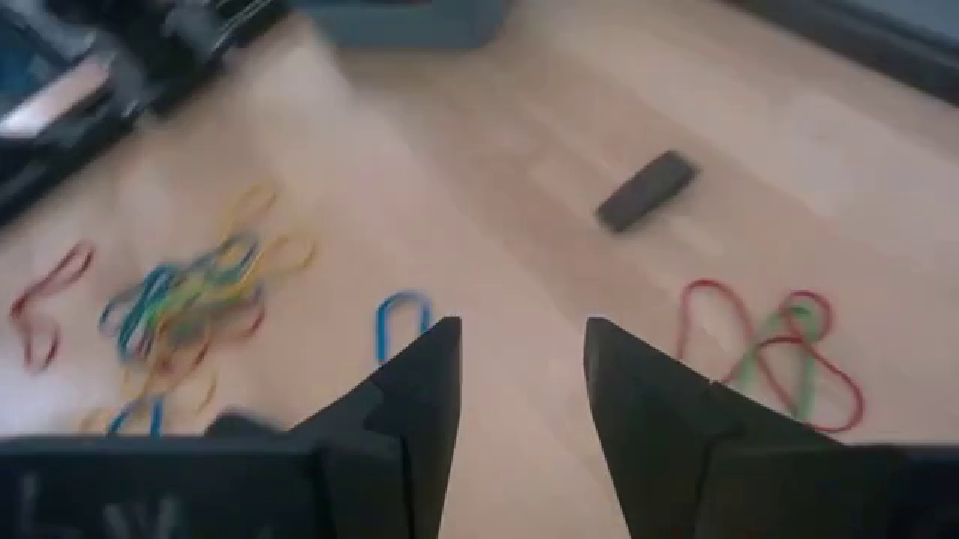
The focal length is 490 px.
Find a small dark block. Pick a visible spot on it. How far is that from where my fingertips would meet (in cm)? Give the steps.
Where the fingertips would meet: pixel (525, 350), depth ≈ 10.9 cm
Small dark block: pixel (667, 174), depth ≈ 28.5 cm
Forward = object depth - fingertip depth = 28.5 - 10.9 = 17.6 cm
Right of the fingertips ≈ 10.0 cm
Down from the fingertips ≈ -7.3 cm
Distance = sqrt(forward^2 + right^2 + down^2) = sqrt(17.6^2 + 10.0^2 + (-7.3)^2) = 21.5 cm
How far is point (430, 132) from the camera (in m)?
0.378
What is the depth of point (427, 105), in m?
0.392
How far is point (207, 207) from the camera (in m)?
0.412
